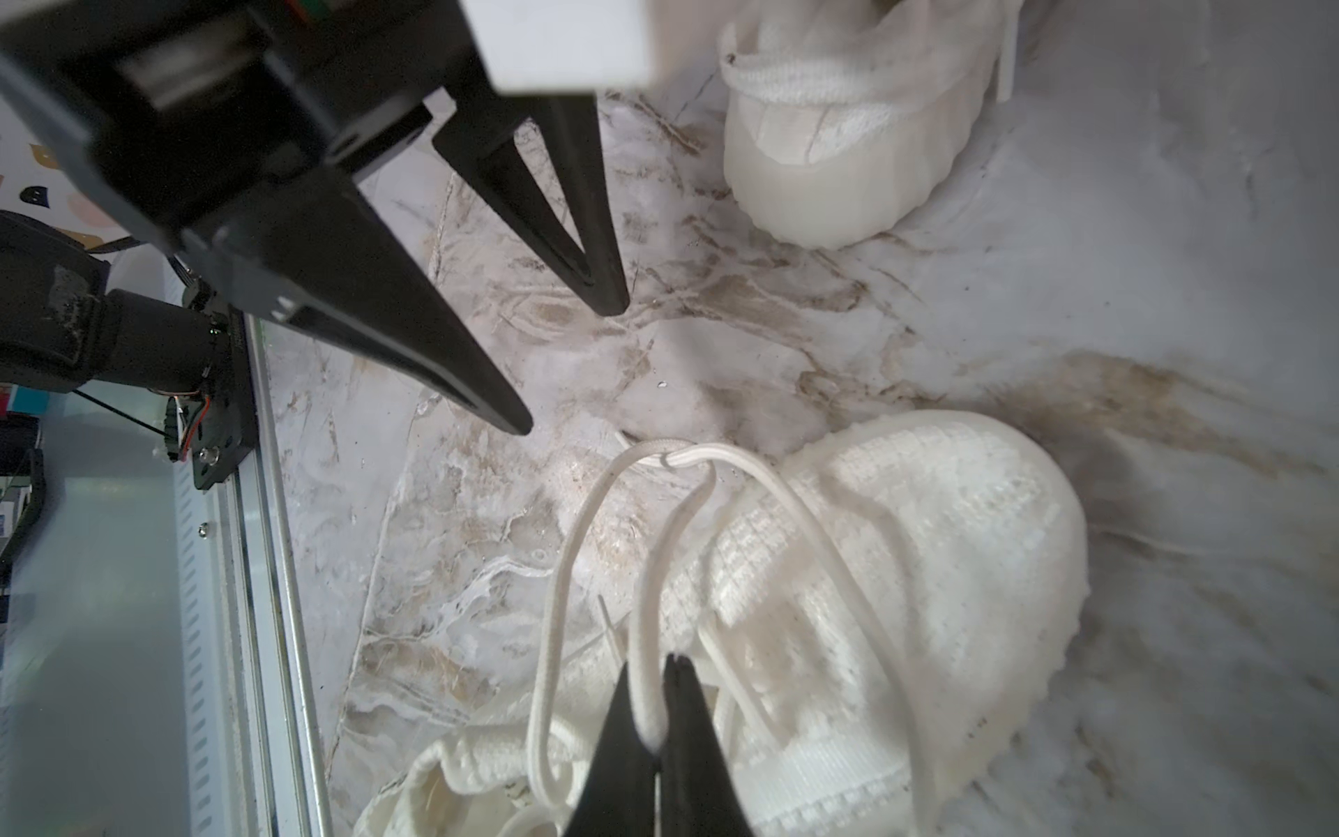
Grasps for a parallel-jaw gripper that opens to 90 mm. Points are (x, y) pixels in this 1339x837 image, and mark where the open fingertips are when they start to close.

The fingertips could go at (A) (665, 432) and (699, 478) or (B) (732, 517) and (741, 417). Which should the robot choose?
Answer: B

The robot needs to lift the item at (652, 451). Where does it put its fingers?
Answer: [[681, 486], [682, 424]]

